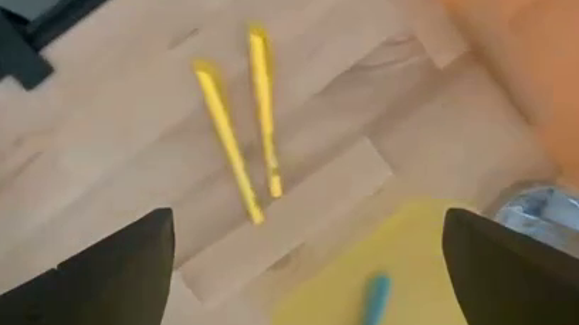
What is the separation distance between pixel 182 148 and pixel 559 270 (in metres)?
0.310

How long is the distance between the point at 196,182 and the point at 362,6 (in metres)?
0.190

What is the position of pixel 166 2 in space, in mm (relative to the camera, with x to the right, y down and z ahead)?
(-93, -121, 341)

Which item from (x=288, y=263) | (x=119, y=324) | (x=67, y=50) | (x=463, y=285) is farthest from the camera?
(x=288, y=263)

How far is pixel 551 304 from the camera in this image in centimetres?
7.5

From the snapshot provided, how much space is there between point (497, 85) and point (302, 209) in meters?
0.190

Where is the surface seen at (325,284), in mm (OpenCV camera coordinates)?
(30, 102, 388)

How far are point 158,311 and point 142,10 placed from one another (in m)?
0.298

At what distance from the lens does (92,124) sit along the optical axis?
0.345m

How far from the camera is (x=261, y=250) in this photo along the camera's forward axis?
37.8 cm

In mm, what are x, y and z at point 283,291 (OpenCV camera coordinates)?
(-6, 107, 385)

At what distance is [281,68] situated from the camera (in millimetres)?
359

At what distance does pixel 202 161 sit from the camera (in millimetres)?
361

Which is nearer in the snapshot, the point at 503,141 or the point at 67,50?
the point at 67,50

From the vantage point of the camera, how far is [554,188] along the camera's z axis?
15.57 inches

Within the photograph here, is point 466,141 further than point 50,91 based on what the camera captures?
Yes

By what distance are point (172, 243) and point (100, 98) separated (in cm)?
27.8

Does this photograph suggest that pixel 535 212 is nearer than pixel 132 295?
No

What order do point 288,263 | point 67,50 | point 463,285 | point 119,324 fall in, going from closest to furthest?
point 119,324 < point 463,285 < point 67,50 < point 288,263

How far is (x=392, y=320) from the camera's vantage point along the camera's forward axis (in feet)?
1.312

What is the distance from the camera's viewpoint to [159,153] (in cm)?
35.5

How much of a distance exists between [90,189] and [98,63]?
9.8 cm

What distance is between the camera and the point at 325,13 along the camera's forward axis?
1.176 feet
